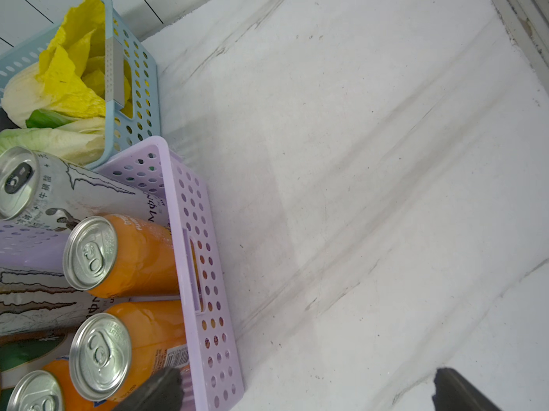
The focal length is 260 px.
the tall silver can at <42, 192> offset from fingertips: 19.5 centimetres left, 2.7 centimetres up, 11.8 centimetres forward.
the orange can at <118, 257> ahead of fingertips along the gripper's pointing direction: 10.4 centimetres.
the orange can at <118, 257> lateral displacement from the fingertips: 14.4 centimetres left.
